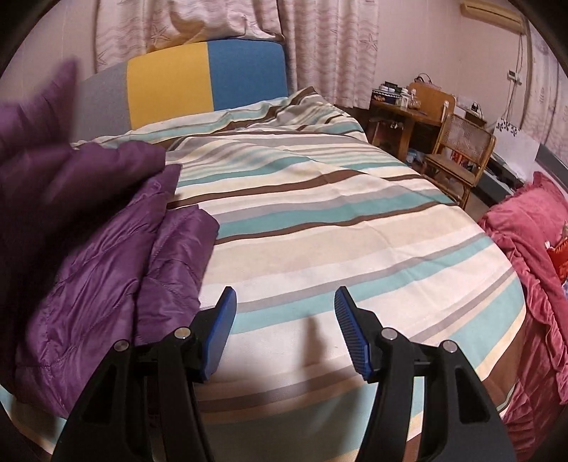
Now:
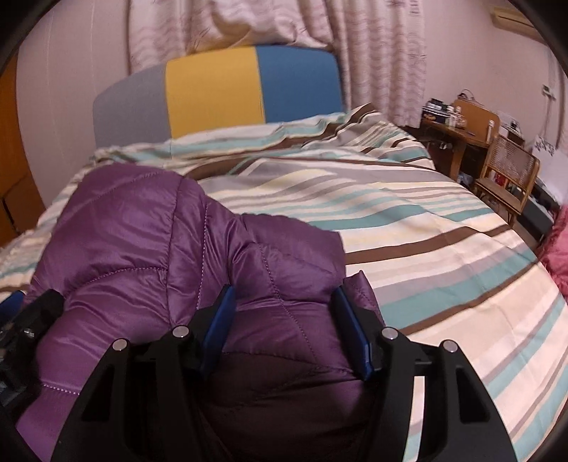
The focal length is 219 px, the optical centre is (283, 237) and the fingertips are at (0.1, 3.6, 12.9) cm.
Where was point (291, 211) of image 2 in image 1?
[199, 170]
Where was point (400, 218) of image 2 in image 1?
[285, 166]
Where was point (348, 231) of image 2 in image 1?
[238, 178]
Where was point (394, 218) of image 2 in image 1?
[281, 167]
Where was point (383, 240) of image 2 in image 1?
[266, 182]
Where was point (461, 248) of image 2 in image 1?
[341, 186]
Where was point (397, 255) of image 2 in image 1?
[274, 191]
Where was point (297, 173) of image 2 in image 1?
[211, 143]
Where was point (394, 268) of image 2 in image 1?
[265, 198]
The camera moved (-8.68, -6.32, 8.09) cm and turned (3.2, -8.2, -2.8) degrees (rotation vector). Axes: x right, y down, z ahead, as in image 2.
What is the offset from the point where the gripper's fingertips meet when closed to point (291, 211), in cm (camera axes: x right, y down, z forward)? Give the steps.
In image 1: (199, 170)
Lens distortion: too large to triangulate
Depth ~ 26.1 cm
Right of the camera = (x - centre x) * depth / focal length = (291 - 283) * 26.1 / 219 = 1.0 cm
Down from the camera = (y - centre y) * depth / focal length = (211 - 237) * 26.1 / 219 = -3.1 cm
From the fingertips = (right, down, depth) - fingertips = (1.0, -3.1, 26.1) - (0.1, 3.6, 12.9) = (0.9, -6.7, 13.2) cm
Between the fingers? no
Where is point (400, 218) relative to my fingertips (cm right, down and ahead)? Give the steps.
In image 1: (285, 166)
Lens distortion: too large to triangulate
Depth ~ 23.4 cm
Right of the camera ~ 13.9 cm
Down from the camera ~ -2.3 cm
From the fingertips = (right, down, depth) - fingertips = (13.9, -2.3, 23.4) - (0.1, 3.6, 12.9) = (13.8, -5.9, 10.5) cm
Between the fingers? no
